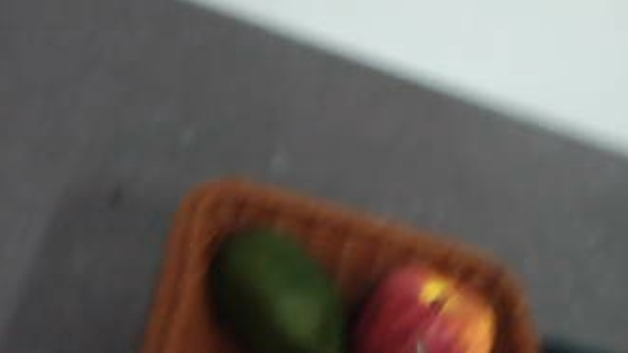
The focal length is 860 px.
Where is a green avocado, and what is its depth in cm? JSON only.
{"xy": [276, 297], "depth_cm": 41.9}
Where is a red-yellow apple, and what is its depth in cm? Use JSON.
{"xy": [414, 306], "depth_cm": 42.3}
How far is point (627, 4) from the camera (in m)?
0.78
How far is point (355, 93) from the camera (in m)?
0.73
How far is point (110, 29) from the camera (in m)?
0.65
